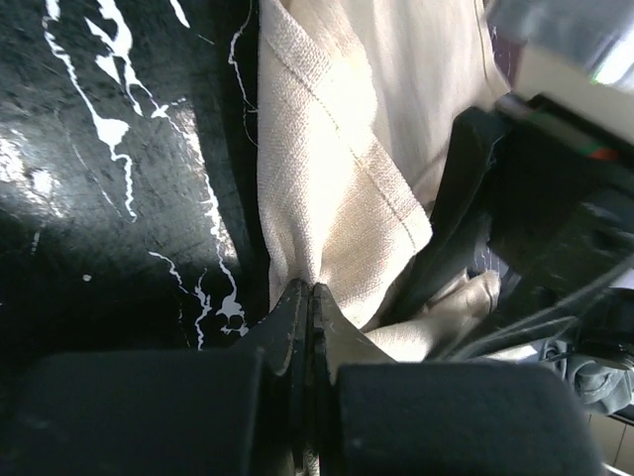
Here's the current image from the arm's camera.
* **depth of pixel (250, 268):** 14 cm
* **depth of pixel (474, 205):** 17 cm
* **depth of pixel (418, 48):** 20 cm
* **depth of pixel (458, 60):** 23 cm
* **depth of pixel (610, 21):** 9 cm
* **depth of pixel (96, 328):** 11 cm
